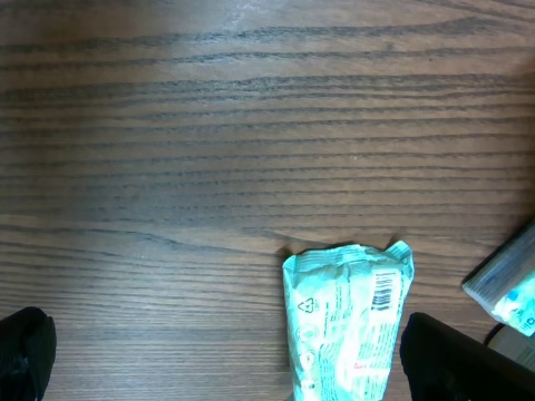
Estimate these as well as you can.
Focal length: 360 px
Straight-line range from the fingertips to the teal packet at pixel [523, 285]: 221 mm.
Straight-line range from the fingertips to the pale green soft-plastic wipes pack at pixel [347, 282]: 127 mm.
